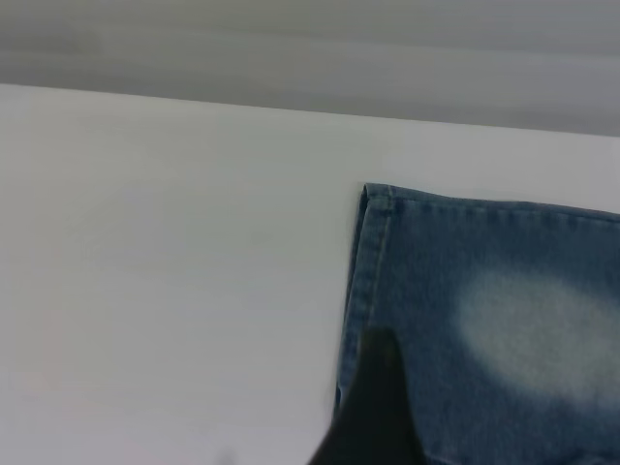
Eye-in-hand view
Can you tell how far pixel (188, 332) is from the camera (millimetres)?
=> 400
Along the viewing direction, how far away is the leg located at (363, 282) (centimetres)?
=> 43.4
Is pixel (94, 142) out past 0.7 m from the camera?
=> no
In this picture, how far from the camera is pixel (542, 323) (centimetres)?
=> 43.9
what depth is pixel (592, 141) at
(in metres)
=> 0.549
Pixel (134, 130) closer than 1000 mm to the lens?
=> yes
